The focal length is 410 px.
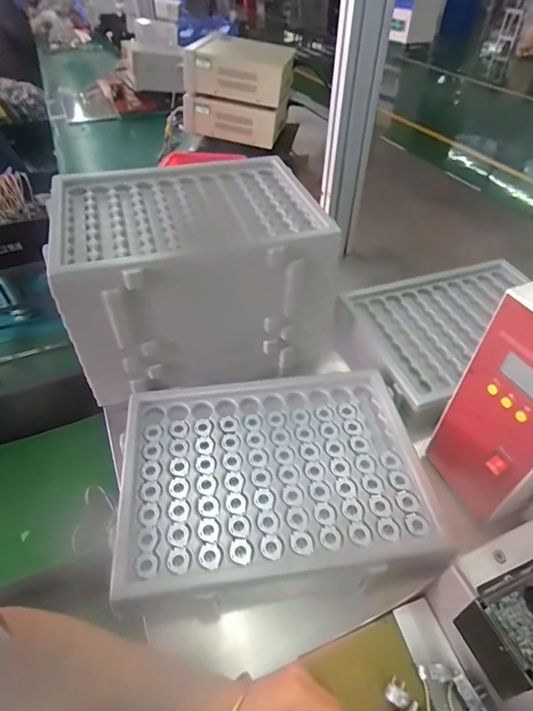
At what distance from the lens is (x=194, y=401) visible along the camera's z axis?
0.64m

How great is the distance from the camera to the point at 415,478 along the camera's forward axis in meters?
0.56

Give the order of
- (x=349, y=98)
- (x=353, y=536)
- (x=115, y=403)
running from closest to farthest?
(x=353, y=536), (x=115, y=403), (x=349, y=98)

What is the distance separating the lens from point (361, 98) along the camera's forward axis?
0.80 metres

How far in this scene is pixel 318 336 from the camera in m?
0.75

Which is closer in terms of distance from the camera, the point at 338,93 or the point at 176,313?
the point at 176,313

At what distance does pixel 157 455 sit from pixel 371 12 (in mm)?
810

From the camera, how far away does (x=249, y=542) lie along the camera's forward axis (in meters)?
0.49

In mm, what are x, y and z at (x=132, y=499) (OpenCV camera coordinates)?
(-171, 183, 525)

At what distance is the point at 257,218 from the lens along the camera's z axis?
0.64m

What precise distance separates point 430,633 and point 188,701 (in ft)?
0.79

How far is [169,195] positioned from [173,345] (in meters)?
0.26

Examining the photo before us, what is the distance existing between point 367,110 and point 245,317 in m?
0.53

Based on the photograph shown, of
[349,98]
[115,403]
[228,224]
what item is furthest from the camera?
[349,98]

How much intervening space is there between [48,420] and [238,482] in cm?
66.5

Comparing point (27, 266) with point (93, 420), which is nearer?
point (93, 420)

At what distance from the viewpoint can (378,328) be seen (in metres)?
0.77

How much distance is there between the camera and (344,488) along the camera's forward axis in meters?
0.54

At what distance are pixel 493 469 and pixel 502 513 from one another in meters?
0.05

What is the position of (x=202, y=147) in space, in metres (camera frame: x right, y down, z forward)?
(-0.230, -0.741, 1.475)

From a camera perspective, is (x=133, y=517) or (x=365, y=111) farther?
(x=365, y=111)

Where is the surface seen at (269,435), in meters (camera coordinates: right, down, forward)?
(0.005, 0.116, 0.600)

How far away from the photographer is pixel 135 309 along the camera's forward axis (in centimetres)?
57.2
